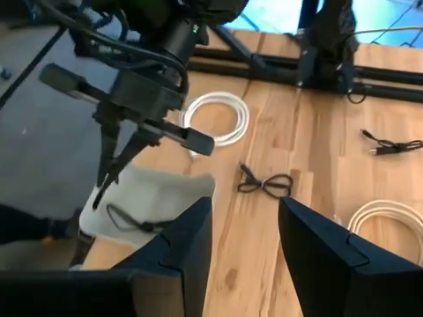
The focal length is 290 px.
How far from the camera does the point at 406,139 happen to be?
565 millimetres

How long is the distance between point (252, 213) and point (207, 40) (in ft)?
1.004

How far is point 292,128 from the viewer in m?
0.607

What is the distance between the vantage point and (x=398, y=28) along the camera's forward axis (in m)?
2.020

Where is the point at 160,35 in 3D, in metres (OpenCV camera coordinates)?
(-0.052, -0.128, 0.298)

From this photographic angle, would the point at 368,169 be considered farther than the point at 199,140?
Yes

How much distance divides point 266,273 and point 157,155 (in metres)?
0.311

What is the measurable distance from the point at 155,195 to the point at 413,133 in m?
0.538

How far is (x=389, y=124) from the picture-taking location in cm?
58.8

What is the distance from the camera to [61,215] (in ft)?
4.859

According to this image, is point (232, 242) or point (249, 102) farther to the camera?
point (249, 102)

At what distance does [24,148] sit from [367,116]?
1.841 meters

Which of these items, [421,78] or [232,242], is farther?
[421,78]

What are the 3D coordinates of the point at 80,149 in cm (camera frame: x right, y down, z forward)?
(-76.1, -5.4, 169.0)

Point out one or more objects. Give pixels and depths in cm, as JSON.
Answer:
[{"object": "bin", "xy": [115, 211], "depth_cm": 51.8}]

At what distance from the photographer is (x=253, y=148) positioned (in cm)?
58.9

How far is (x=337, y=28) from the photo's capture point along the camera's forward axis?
51.3 cm

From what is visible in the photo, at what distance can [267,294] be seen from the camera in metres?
0.445
